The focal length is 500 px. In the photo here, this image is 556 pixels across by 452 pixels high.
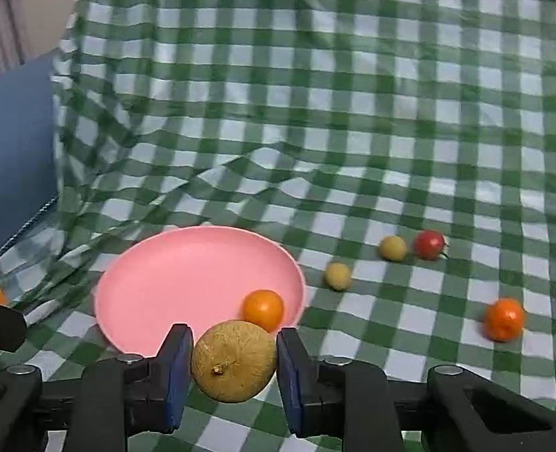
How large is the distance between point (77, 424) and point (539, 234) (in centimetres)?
57.5

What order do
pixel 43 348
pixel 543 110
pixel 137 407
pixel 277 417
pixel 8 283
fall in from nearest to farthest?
pixel 137 407, pixel 277 417, pixel 43 348, pixel 8 283, pixel 543 110

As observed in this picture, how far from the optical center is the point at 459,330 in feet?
1.430

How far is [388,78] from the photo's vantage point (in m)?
0.667

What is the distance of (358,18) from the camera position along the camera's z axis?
666mm

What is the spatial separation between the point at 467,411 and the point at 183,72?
710 millimetres

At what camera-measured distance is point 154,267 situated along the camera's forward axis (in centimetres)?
50.7

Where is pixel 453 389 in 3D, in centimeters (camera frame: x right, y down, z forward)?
(3.3, 3.0, 8.5)

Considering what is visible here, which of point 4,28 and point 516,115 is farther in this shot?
point 4,28

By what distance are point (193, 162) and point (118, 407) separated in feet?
2.028

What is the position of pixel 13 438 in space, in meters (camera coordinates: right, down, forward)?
(-0.042, 0.035, 0.066)

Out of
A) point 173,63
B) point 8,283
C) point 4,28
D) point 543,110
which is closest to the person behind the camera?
point 8,283

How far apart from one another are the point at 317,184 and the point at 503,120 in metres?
0.273

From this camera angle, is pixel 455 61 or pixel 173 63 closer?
pixel 455 61

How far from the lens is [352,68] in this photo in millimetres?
678

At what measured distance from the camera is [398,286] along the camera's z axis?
0.489 metres

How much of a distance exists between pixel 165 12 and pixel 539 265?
62.9 cm

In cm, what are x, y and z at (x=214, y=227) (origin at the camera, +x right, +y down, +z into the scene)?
(-6.9, 0.1, 53.5)

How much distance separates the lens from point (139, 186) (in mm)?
633

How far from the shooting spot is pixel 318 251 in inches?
21.25

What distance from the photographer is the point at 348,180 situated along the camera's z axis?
25.16 inches

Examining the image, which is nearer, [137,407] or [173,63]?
[137,407]

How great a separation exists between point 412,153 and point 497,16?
0.808 ft
